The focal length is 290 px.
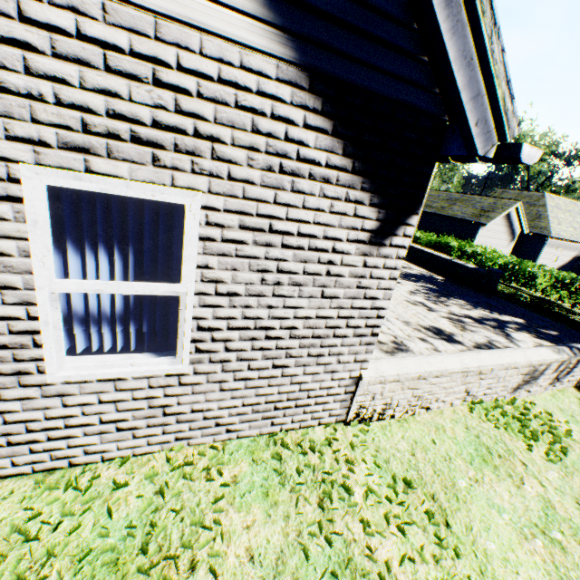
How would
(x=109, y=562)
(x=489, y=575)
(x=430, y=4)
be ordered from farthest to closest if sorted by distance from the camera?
1. (x=489, y=575)
2. (x=109, y=562)
3. (x=430, y=4)

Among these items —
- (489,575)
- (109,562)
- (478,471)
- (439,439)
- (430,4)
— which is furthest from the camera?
(439,439)

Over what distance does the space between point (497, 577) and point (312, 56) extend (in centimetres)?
447

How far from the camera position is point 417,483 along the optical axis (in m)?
3.16

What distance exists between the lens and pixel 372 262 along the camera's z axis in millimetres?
2936

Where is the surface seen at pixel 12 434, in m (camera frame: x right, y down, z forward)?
(-2.24, 1.17, 2.34)

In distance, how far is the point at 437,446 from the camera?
3.74 m

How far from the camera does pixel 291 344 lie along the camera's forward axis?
2.98m

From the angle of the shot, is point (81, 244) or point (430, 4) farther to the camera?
point (81, 244)

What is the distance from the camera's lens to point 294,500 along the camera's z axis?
2738 mm

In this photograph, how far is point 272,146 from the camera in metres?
2.18

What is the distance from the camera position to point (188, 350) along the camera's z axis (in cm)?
258

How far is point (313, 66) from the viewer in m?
2.06

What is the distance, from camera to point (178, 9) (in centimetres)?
170

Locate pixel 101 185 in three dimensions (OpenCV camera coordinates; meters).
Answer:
(-1.23, -0.69, 1.90)

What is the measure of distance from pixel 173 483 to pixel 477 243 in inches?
1137

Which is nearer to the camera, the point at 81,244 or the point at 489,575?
the point at 81,244

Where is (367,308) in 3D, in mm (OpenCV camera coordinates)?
(844, 202, 3158)

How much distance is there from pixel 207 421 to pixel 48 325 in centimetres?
167

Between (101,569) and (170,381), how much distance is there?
50.6 inches

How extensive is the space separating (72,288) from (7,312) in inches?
16.3

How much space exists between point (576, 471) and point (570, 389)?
2.82 meters

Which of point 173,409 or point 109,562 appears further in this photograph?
point 173,409
